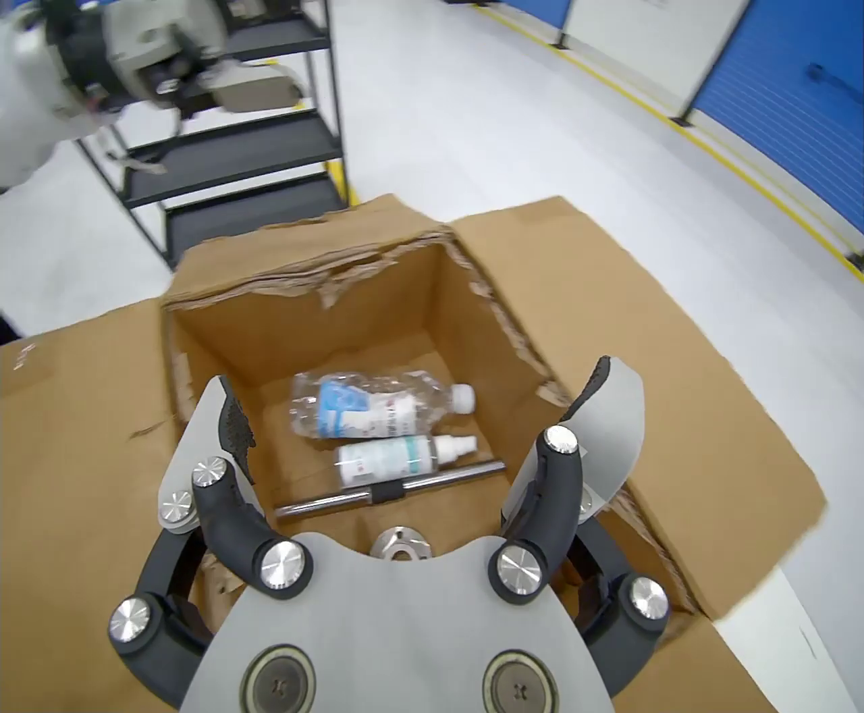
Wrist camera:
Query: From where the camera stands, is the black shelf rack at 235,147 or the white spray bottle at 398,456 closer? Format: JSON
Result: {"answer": "white spray bottle"}
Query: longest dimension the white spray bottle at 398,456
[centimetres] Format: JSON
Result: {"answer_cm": 13.5}
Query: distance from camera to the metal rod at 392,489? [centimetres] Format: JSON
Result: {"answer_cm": 30.0}
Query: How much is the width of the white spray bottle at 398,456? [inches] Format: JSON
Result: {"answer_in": 1.5}
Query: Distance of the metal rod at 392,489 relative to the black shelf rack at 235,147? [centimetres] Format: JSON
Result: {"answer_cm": 143.6}
